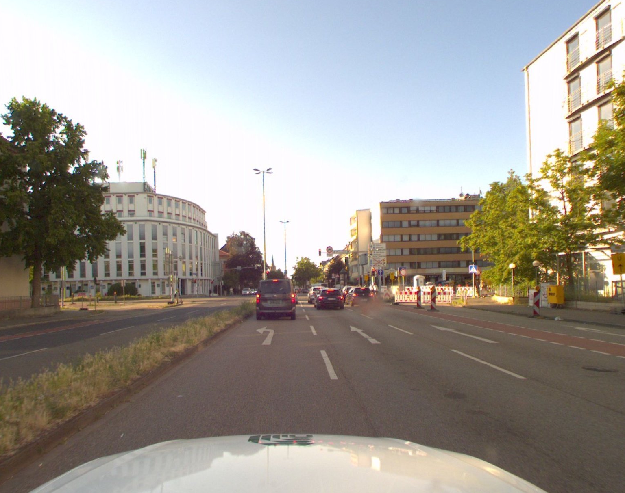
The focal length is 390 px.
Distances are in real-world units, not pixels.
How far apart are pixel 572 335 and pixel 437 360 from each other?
261 inches

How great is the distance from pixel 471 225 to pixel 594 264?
832 cm

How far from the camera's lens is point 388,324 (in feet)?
50.3

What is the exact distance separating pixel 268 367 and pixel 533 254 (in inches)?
860

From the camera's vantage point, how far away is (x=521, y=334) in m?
12.2

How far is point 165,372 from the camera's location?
672cm

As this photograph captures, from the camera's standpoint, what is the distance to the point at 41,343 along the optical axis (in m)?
11.1

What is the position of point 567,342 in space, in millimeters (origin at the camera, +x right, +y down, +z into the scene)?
(6441, 2467, 10575)

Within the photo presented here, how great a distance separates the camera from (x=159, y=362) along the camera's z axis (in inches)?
269

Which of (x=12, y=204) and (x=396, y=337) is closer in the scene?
(x=396, y=337)

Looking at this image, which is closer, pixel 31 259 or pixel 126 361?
pixel 126 361

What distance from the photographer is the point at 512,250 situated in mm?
28790

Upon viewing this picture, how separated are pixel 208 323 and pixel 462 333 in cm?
826

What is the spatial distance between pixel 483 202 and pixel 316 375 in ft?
101

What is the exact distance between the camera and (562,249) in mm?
28536

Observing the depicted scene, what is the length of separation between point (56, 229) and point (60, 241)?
2.07 m

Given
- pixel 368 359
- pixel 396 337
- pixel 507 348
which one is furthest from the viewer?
pixel 396 337

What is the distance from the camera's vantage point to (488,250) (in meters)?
30.9

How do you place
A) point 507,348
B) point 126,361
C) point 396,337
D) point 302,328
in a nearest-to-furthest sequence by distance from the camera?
point 126,361
point 507,348
point 396,337
point 302,328

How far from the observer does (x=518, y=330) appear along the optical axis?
13459 mm

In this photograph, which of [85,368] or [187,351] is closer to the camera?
[85,368]

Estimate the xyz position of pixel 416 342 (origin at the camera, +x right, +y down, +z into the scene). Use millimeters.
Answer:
(2648, 2516, 10384)

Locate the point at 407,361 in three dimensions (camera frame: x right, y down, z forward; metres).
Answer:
(1.85, 2.28, 7.88)
